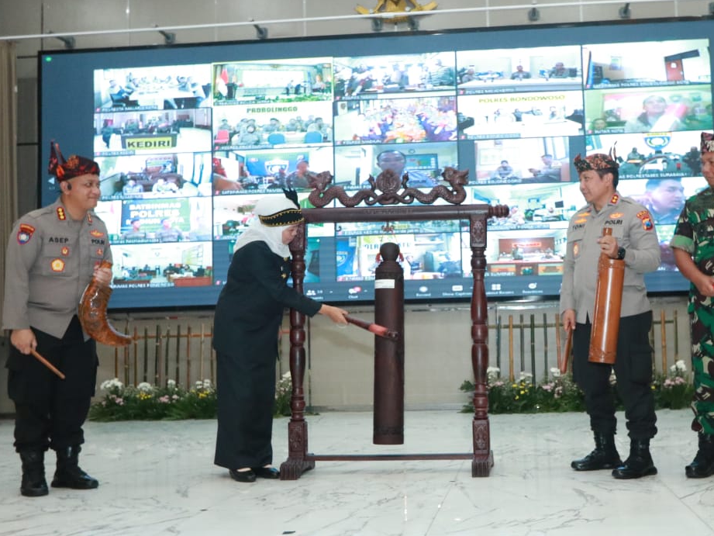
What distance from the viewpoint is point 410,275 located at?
808cm

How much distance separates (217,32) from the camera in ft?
28.9

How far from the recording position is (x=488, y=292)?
7.93 m

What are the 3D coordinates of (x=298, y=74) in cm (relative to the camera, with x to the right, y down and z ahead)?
(-51, -172, 832)

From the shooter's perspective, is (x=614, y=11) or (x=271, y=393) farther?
(x=614, y=11)

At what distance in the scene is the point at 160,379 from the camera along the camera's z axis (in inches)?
337

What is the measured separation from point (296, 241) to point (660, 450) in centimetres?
237

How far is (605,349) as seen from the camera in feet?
13.8

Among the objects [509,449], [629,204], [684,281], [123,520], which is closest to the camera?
[123,520]

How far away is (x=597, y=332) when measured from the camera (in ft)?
13.9

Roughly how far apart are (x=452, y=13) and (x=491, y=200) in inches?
71.5

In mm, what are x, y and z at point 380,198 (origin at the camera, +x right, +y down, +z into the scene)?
(117, -350, 4707)

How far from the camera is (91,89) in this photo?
8.58 metres

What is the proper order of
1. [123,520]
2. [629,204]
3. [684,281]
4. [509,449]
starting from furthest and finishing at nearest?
[684,281] > [509,449] > [629,204] > [123,520]

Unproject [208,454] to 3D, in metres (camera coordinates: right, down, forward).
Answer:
(-0.89, 1.12, 5.74)

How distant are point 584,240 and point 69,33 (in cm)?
594

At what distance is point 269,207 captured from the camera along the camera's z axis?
15.1 feet

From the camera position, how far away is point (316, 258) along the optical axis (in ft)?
27.0

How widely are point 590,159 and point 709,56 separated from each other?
3929 mm

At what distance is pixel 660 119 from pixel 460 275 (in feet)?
7.06

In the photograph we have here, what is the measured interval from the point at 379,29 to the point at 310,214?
14.0 feet

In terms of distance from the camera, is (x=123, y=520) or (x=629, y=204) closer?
(x=123, y=520)
